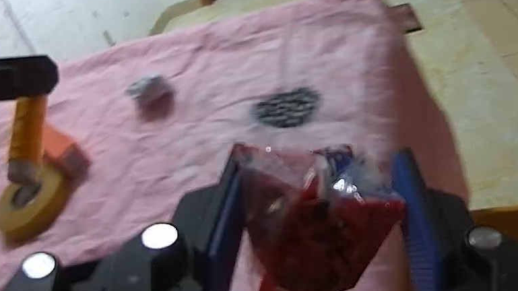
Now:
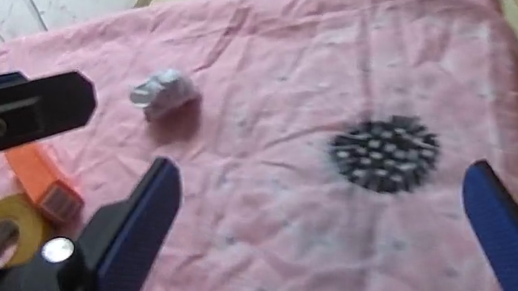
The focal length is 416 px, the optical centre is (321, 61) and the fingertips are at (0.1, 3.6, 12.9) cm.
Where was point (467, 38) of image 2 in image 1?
[356, 37]
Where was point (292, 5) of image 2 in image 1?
[241, 28]
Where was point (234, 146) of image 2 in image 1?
[194, 116]
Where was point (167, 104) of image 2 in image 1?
[151, 95]
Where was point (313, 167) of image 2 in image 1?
[241, 118]
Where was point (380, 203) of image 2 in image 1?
[279, 133]
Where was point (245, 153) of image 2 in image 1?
[201, 118]
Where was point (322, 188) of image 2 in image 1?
[244, 129]
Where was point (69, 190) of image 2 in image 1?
[81, 154]
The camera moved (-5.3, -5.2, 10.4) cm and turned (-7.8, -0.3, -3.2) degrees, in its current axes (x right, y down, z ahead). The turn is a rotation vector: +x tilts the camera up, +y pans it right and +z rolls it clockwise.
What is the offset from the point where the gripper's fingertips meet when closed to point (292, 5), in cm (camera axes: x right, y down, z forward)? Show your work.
Match in image 1: (241, 28)
Lens distortion: small
Without the rotation = (241, 28) rotated by (7.8, 0.3, 3.2) degrees = (245, -34)
Parallax in x = 245 - 292 = -47 px
Pixels from centre = 245 - 321 = -76 px
Depth = (focal length × move right - pixels from centre × move ahead) / parallax = (416 × (-5.3) - (-76) × 10.4) / (-47) = (-2204.8 - (-790.4)) / (-47) = -1414.4 / (-47) = 30.1 cm
Right of the camera = (x - centre x) × depth / focal length = (292 - 321) × 30.1 / 416 = -2.1 cm
Down from the camera = (y - centre y) × depth / focal length = (5 - 61) × 30.1 / 416 = -4.1 cm
Offset = (right, down, depth) - fingertips = (-2.1, -4.1, 30.1) - (0.1, 3.6, 12.9) = (-2.2, -7.7, 17.2) cm
Between the fingers? no
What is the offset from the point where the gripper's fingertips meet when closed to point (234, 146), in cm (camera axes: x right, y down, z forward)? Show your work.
Match in image 1: (194, 116)
Lens distortion: small
Without the rotation = (194, 116) rotated by (7.8, 0.3, 3.2) degrees = (196, 52)
Parallax in y = 52 - 146 = -94 px
Pixels from centre = 52 - 61 = -9 px
Depth = (focal length × move down - pixels from centre × move ahead) / parallax = (416 × (-5.2) - (-9) × 10.4) / (-94) = (-2163.2 - (-93.6)) / (-94) = -2069.6 / (-94) = 22.0 cm
Right of the camera = (x - centre x) × depth / focal length = (234 - 321) × 22.0 / 416 = -4.6 cm
Down from the camera = (y - centre y) × depth / focal length = (146 - 61) × 22.0 / 416 = 4.5 cm
Offset = (right, down, depth) - fingertips = (-4.6, 4.5, 22.0) - (0.1, 3.6, 12.9) = (-4.7, 0.9, 9.1) cm
Between the fingers? no
